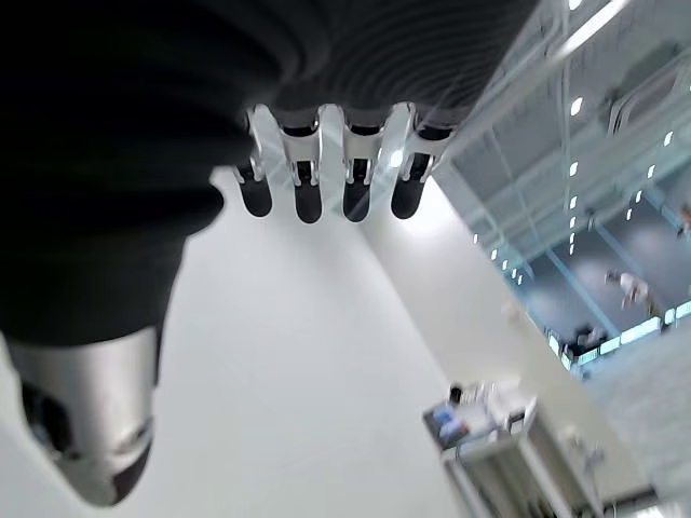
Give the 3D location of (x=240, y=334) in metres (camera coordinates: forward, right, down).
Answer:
(0.957, -0.249, 0.156)

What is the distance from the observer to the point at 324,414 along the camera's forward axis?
3.326 ft

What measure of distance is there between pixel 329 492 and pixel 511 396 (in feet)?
3.544

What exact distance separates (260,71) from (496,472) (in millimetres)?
1692

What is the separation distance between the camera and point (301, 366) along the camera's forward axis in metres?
1.058

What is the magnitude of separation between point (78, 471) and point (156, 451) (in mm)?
716

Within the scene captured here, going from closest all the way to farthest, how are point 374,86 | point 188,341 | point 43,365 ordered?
point 43,365
point 374,86
point 188,341

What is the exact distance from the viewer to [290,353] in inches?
41.44

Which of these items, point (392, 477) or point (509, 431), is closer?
point (392, 477)

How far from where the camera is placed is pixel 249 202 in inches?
6.98

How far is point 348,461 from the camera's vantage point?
986 mm

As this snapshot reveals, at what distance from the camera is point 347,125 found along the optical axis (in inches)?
5.13

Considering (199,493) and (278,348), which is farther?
(278,348)

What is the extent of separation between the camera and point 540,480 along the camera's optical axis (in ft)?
4.036

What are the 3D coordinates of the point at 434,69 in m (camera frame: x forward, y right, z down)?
(0.072, 0.022, -0.044)

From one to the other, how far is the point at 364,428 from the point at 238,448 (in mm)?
478

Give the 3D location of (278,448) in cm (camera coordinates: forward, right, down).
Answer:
(84.4, -12.6, 41.7)

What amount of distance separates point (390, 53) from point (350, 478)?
107.7cm

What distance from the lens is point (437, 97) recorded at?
0.082 meters

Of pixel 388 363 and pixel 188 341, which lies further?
pixel 388 363

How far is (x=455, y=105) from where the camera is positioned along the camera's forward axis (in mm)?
87

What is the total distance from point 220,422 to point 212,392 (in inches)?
2.78

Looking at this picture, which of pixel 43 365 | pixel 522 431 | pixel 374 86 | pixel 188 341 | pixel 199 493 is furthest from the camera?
pixel 522 431
